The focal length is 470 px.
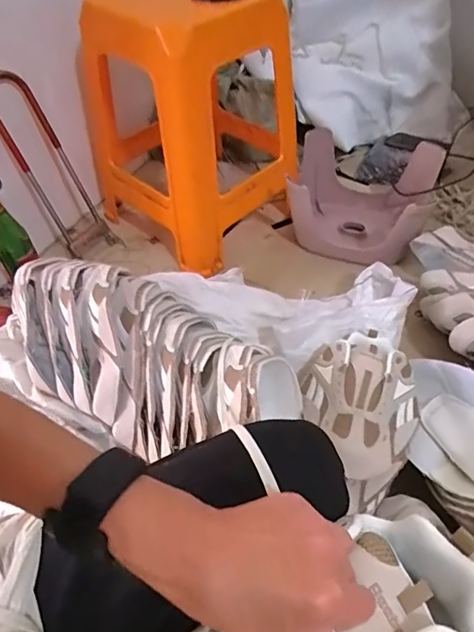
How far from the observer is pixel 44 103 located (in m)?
1.01

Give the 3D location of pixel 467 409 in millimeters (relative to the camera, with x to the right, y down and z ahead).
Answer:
(345, 141, 695)

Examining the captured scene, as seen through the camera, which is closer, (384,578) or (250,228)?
(384,578)

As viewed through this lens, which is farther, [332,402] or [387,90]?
[387,90]

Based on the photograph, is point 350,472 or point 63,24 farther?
point 63,24

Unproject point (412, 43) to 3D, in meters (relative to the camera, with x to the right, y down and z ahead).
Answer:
(0.465, -0.716, 1.288)

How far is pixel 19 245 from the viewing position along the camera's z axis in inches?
34.53

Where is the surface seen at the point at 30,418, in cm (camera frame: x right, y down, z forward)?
(-10.6, 5.3, 24.0)

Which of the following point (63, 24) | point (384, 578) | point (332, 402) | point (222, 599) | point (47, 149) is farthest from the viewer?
point (47, 149)

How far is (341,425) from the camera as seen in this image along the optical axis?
0.62m

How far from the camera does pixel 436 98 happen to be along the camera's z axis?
129.6 centimetres

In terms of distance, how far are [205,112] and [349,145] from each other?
0.62 m

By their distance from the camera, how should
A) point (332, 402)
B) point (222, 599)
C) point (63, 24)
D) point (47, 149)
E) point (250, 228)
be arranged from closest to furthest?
point (222, 599) < point (332, 402) < point (63, 24) < point (47, 149) < point (250, 228)

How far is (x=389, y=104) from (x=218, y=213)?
2.180 ft

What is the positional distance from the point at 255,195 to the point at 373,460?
24.11 inches

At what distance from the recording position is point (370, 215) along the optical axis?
1087mm

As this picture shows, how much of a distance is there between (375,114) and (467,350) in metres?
0.79

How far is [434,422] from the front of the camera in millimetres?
703

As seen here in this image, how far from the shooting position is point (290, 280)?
1.05m

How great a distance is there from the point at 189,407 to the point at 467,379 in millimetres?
432

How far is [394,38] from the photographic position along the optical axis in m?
1.30

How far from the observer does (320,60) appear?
1235mm

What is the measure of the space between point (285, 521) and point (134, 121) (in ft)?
3.36
